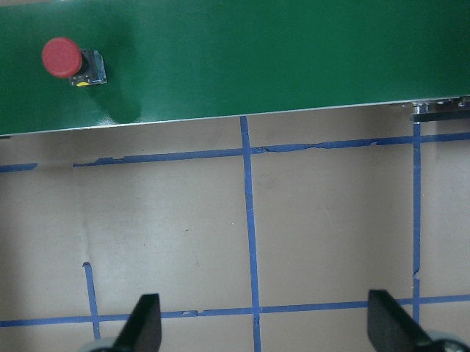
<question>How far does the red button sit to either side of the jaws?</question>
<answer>left by 190 millimetres</answer>
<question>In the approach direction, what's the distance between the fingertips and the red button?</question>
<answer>202 millimetres</answer>
